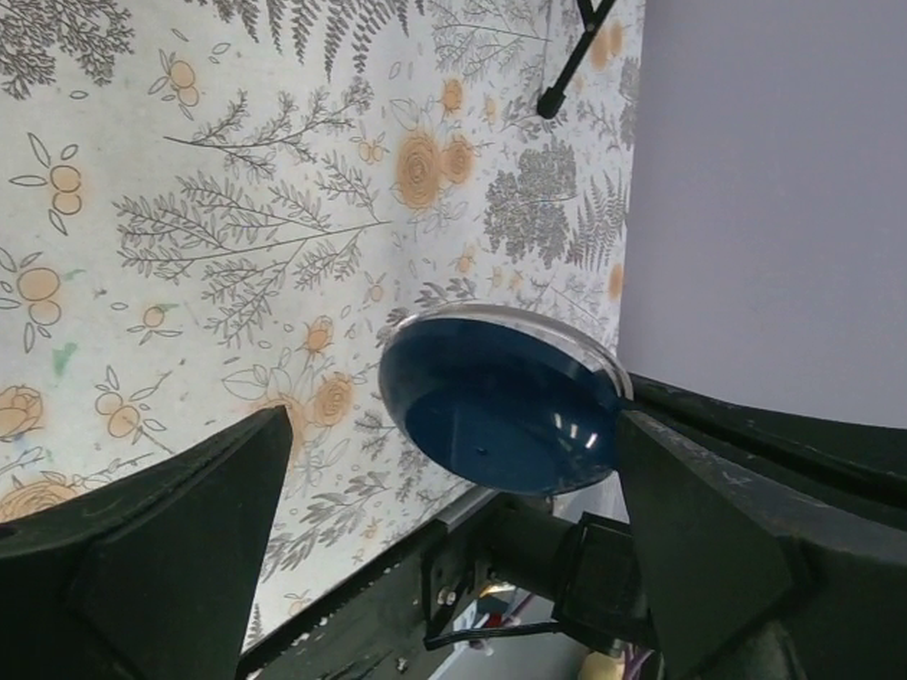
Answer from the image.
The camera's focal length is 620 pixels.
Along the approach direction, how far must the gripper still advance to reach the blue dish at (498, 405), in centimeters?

0.7 centimeters along the approach axis.

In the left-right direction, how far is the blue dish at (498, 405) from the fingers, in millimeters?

Roughly 13 millimeters right.

